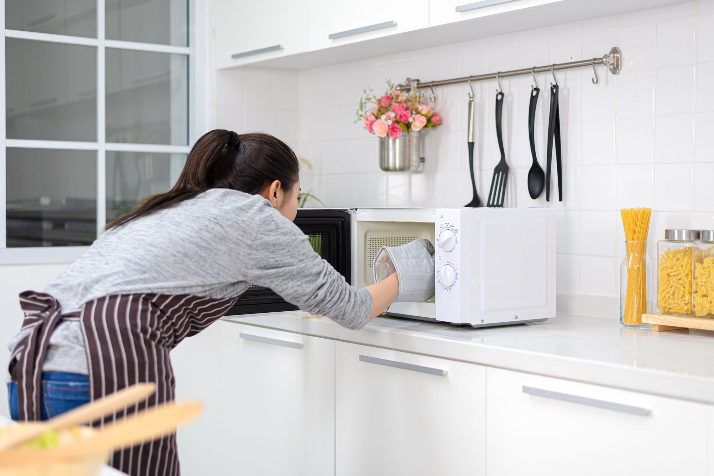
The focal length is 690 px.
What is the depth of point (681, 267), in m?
1.517
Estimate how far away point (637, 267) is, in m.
1.597
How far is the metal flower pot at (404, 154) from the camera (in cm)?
215.2
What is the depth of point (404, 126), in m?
2.150
